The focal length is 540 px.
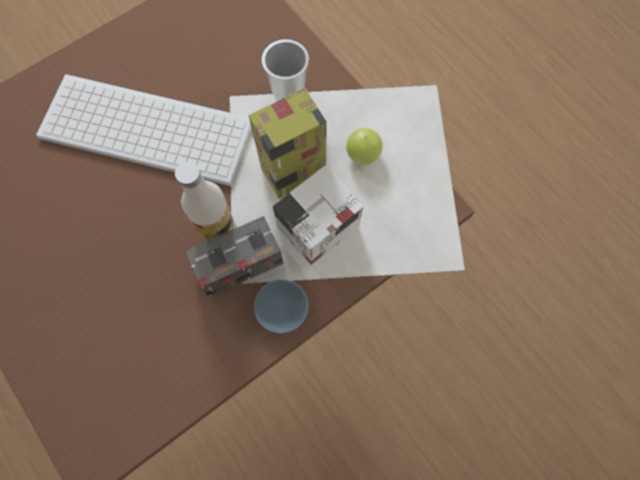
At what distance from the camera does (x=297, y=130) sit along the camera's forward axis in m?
0.761

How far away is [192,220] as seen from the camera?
2.549 feet

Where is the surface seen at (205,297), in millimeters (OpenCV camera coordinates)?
(-185, 93, 868)

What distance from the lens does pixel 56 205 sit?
918 millimetres

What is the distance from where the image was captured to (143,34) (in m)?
1.028

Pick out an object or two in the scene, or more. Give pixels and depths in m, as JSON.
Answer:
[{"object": "cup", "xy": [285, 65], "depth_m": 0.945}, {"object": "box", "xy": [235, 256], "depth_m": 0.813}]

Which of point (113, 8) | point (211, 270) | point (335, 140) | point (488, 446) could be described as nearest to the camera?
point (211, 270)

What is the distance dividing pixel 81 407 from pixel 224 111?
1.790 ft

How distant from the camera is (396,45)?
2.150 m

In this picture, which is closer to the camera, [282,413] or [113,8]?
[282,413]

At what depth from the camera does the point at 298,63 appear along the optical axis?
93.0 cm

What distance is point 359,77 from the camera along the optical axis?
2.104 m

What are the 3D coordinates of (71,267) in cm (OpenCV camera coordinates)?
(-40.8, 4.5, 88.4)

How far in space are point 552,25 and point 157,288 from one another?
79.32 inches

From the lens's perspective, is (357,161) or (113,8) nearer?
(357,161)

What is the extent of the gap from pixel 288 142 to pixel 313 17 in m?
1.626

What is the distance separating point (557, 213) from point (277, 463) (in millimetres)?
1284

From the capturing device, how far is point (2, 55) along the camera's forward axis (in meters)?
2.138
